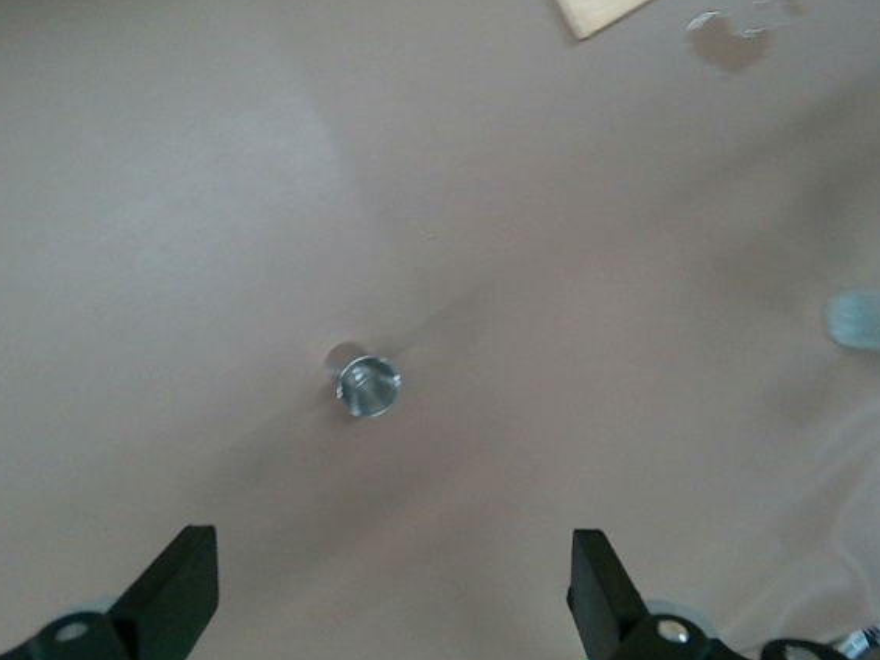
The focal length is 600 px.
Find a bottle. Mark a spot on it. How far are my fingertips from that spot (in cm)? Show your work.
Where the fingertips would meet: at (397, 538), depth ≈ 16.4 cm
Bottle: at (866, 319), depth ≈ 70.6 cm
Ahead = object depth − fingertip depth = 70.6 − 16.4 = 54.2 cm
Right of the fingertips ≈ 52.2 cm
Down from the fingertips ≈ -5.3 cm
Straight-line distance = √(ahead² + right² + down²) = √(54.2² + 52.2² + (-5.3)²) = 75.4 cm
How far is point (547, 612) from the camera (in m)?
0.661
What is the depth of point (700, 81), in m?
0.671
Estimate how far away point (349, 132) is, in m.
0.565
